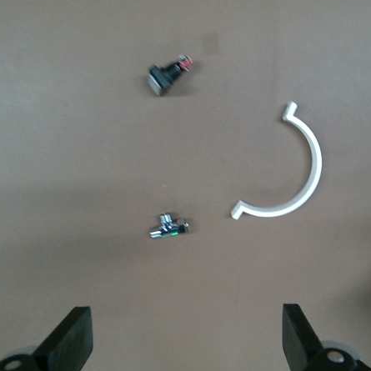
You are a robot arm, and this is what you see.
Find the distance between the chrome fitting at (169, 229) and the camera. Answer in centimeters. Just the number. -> 50.6
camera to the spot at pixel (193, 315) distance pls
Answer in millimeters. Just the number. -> 545
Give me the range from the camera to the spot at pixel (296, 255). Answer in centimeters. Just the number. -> 51.7
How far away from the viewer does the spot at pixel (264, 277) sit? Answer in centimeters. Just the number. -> 52.6
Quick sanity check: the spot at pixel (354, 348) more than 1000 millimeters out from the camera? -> No.
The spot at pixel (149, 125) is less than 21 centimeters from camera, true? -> No.
